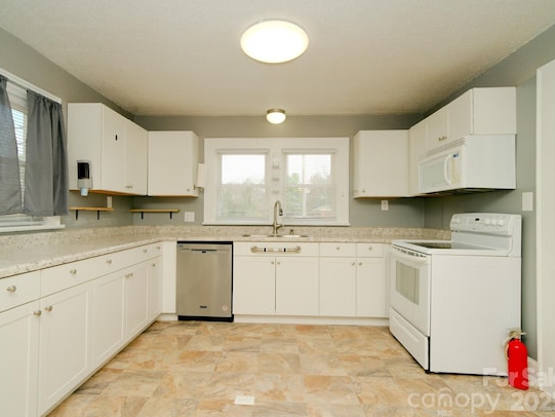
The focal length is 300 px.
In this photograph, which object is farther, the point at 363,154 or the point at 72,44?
the point at 363,154

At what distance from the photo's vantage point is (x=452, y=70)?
2.72m

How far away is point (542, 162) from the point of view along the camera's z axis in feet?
7.07

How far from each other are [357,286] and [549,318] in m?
1.52

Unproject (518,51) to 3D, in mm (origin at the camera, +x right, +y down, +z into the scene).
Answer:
(1834, -1195, 2390)

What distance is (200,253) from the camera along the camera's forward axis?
10.7ft

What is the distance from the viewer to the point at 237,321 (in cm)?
329

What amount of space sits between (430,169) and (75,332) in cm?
314

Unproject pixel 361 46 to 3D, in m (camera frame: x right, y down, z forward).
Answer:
(0.63, -1.22, 2.28)

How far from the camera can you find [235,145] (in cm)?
388

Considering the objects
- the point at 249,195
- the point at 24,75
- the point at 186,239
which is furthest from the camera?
the point at 249,195

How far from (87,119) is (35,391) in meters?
2.14

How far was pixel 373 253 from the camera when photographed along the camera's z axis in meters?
3.29

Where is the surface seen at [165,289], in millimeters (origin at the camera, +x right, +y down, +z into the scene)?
(-1252, 898, 3240)

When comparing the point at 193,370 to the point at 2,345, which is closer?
the point at 2,345

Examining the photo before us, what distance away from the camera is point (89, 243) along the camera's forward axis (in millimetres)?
2434

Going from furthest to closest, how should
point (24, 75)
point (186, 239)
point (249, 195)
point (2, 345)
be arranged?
1. point (249, 195)
2. point (186, 239)
3. point (24, 75)
4. point (2, 345)

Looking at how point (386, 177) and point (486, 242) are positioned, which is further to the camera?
point (386, 177)

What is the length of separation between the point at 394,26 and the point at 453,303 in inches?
79.8

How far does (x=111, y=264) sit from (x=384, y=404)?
2.15 meters

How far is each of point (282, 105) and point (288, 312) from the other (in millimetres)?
2364

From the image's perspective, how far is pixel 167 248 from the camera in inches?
128

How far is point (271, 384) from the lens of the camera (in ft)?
6.88
